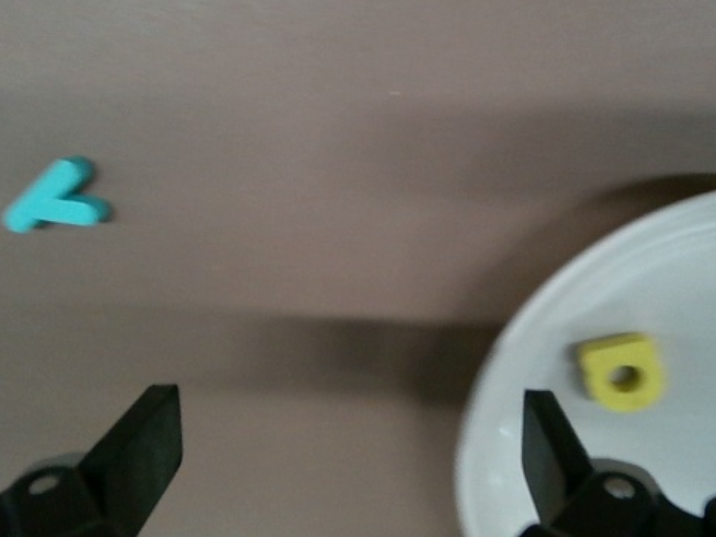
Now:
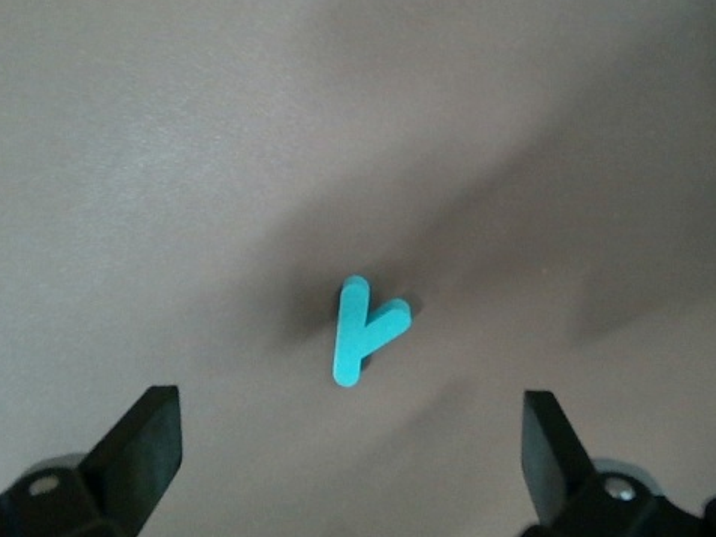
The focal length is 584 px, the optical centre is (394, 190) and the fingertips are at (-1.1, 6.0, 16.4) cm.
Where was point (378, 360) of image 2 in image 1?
[55, 231]
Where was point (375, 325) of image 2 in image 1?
[63, 204]
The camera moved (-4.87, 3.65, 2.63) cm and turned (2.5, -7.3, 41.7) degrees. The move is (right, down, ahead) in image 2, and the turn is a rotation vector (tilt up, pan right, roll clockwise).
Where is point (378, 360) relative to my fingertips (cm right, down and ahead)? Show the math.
Match in image 1: (55, 231)
Lens distortion: small
Corrected for the turn = (55, 231) rotated by (-2.5, 7.3, -41.7) degrees = (253, 433)
Parallax in x = 253 - 378 = -125 px
Pixels from centre = 253 - 394 = -141 px
Depth = (focal length * move right - pixels from centre * move ahead) / parallax = (584 * (-4.87) - (-141) * 2.63) / (-125) = (-2844.08 - (-370.83)) / (-125) = -2473.25 / (-125) = 19.8 cm
Right of the camera = (x - centre x) * depth / focal length = (378 - 394) * 19.8 / 584 = -0.5 cm
Down from the camera = (y - centre y) * depth / focal length = (360 - 190) * 19.8 / 584 = 5.8 cm
Offset = (right, down, depth) - fingertips = (-0.5, 5.8, 19.8) - (-1.1, 6.0, 16.4) = (0.6, -0.2, 3.4) cm
If I closed now, would that point be between the fingertips? no
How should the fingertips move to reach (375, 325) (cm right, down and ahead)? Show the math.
Match in image 1: (63, 204)
Lens distortion: small
Corrected for the turn = (63, 204) rotated by (-2.5, 7.3, -41.7) degrees = (242, 408)
Parallax in x = 242 - 375 = -133 px
Pixels from centre = 242 - 394 = -152 px
Depth = (focal length * move right - pixels from centre * move ahead) / parallax = (584 * (-4.87) - (-152) * 2.63) / (-133) = (-2844.08 - (-399.76)) / (-133) = -2444.32 / (-133) = 18.4 cm
Right of the camera = (x - centre x) * depth / focal length = (375 - 394) * 18.4 / 584 = -0.6 cm
Down from the camera = (y - centre y) * depth / focal length = (325 - 190) * 18.4 / 584 = 4.3 cm
Offset = (right, down, depth) - fingertips = (-0.6, 4.3, 18.4) - (-1.1, 6.0, 16.4) = (0.5, -1.7, 2.0) cm
If I closed now, would that point be between the fingertips? no
